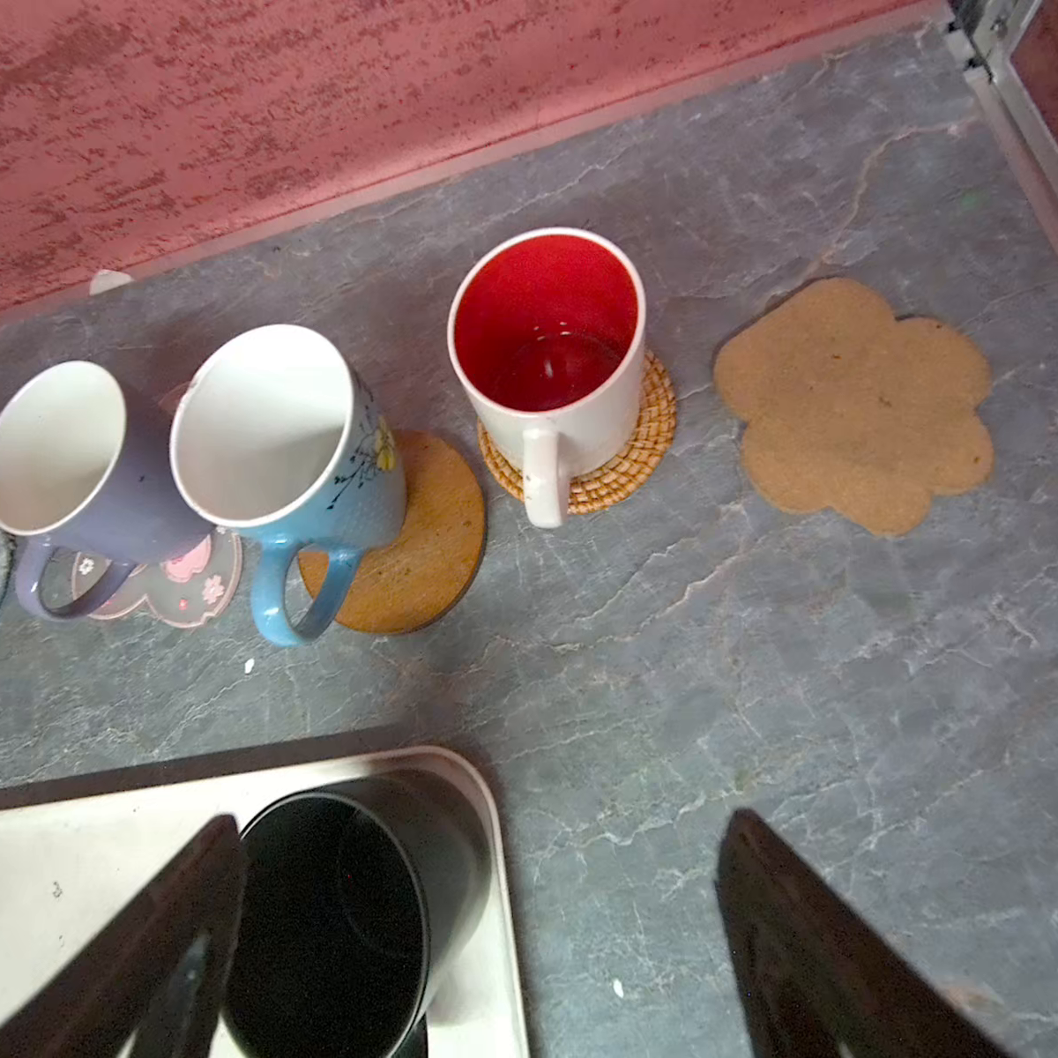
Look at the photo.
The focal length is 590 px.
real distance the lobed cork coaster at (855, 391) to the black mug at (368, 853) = 12.5 inches
